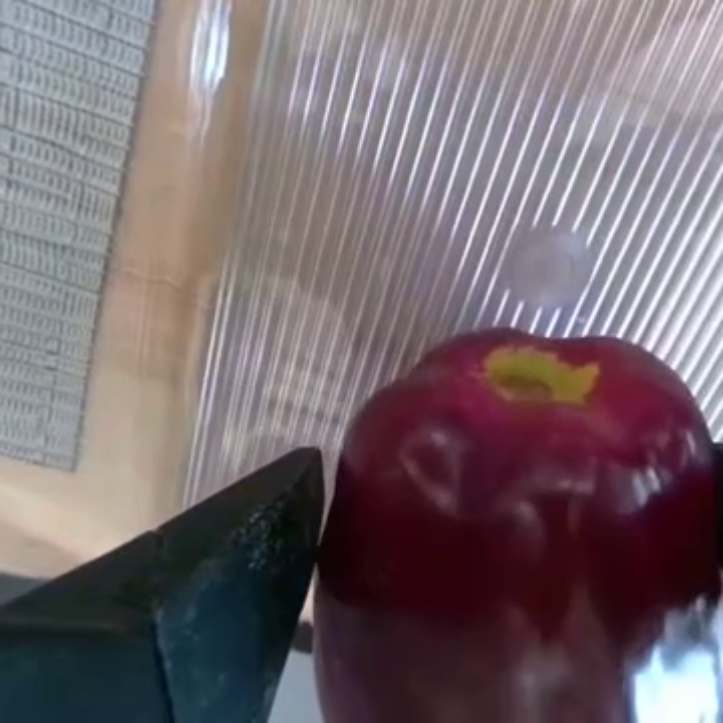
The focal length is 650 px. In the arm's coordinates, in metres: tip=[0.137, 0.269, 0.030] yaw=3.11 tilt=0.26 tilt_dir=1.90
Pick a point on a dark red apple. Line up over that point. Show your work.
Dark red apple: at (515, 511)
Spot straight below the gripper: (516, 468)
Error right in the picture ~ -0.004 m
Error up in the picture ~ 0.014 m, ignoring height (the point only appears below the landing spot because of the viewpoint)
Picture right, in the arm's axes = (cos(yaw), sin(yaw)) = (cos(3.11), sin(3.11)) = (-1.000, 0.032)
Picture up, in the arm's axes = (-sin(yaw), cos(yaw)) = (-0.032, -1.000)
Move = error right * picture right + error up * picture up = -0.004 * (-1.000, 0.032) + 0.014 * (-0.032, -1.000) = (0.004, -0.014) m
New position = tip + move = (0.137, 0.269) + (0.004, -0.014) = (0.141, 0.255) m
Distance to move = sqrt(0.004**2 + (-0.014)**2) = 0.015 m
Lined up already (within 0.02 m)? 0.015 < 0.02, so yes
